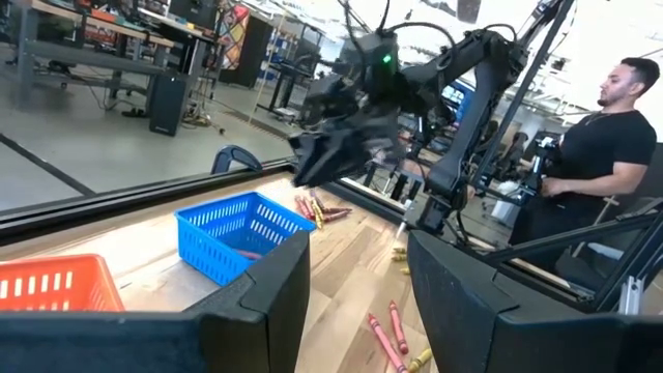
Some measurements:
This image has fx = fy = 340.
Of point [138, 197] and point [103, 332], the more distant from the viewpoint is point [138, 197].
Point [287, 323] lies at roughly 0.07 m from the camera.
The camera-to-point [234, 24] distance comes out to 4.83 m.
